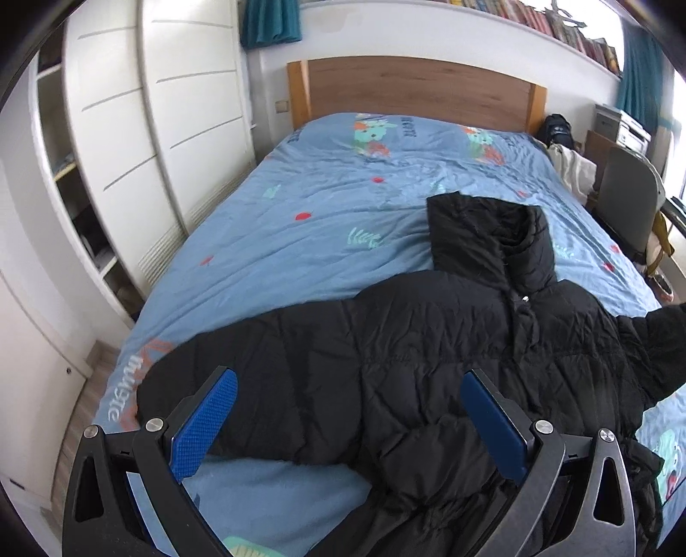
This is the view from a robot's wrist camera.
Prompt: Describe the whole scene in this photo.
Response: A bedroom is seen from the foot of a bed, where a black padded jacket is spread out on a blue patterned cover. Tall white wardrobe doors stand on the left, and a grey chair is by the window on the right. Two dark gripper jaws with blue pads reach in from the bottom of the view.

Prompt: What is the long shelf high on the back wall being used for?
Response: It is being used to hold a row of books.

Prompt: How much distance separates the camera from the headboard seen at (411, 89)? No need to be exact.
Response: 1.13 m

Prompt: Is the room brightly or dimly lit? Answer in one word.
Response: Brightly

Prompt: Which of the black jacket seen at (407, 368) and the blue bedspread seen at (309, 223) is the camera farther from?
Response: the blue bedspread

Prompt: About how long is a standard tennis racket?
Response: About 69 centimetres (27 inches)

